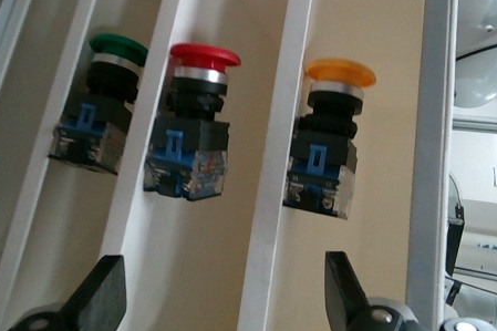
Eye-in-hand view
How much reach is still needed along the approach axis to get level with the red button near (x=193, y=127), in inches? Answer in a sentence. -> Ignoring sideways offset, the red button near (x=193, y=127) is ahead of the fingertips along the approach axis by 2 inches.
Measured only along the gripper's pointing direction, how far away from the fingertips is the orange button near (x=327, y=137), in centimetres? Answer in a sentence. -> The fingertips would draw even with the orange button near (x=327, y=137) after a forward move of 5 centimetres.
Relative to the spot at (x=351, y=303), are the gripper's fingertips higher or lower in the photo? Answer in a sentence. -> The gripper's fingertips are higher in the photo.
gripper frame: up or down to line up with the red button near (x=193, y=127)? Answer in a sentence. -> In the gripper frame, pointing straight at the red button near (x=193, y=127) requires the gripper to move up.
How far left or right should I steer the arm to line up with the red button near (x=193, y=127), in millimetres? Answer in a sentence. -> Compared with the fingertips, the red button near (x=193, y=127) sits off to the side by 19 millimetres to the left.
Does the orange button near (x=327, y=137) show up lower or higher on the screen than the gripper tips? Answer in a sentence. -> The orange button near (x=327, y=137) is higher in the picture.
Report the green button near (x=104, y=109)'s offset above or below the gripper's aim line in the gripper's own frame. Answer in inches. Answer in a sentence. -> The TCP, moving up or down in the gripper's own frame to center on the green button near (x=104, y=109), needs to go 2 inches up.
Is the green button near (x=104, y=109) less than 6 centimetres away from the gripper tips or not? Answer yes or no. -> no
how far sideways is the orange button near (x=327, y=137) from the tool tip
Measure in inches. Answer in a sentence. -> With respect to the gripper tips, the lateral displacement of the orange button near (x=327, y=137) is 2 inches to the right.
